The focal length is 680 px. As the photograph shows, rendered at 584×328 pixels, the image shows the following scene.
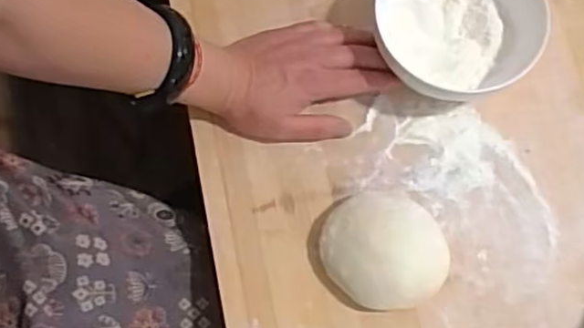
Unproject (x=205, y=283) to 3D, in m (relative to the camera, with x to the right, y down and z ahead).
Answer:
(-0.071, 0.098, 0.556)

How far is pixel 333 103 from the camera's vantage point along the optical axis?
0.55 meters

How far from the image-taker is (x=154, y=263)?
1.773 ft

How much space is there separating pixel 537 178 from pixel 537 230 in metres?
0.04

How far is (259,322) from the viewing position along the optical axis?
503mm

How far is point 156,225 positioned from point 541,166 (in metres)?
0.31

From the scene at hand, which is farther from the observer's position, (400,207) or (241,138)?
(241,138)

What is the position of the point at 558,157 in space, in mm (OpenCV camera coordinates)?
(212, -6, 544)

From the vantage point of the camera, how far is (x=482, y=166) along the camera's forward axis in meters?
0.54

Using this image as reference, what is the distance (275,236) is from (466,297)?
150mm

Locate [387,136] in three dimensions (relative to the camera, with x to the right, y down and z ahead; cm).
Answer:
(7.6, -2.2, 54.2)

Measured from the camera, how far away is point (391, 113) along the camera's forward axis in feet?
1.81

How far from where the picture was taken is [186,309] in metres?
0.55

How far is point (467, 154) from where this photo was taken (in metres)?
0.54

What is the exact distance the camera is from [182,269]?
551 millimetres

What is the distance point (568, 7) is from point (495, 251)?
227mm

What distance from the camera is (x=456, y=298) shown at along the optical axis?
0.51 metres

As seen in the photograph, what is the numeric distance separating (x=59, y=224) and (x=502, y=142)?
13.75 inches

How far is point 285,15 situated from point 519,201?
24.4 cm

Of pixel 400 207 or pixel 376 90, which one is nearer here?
pixel 400 207
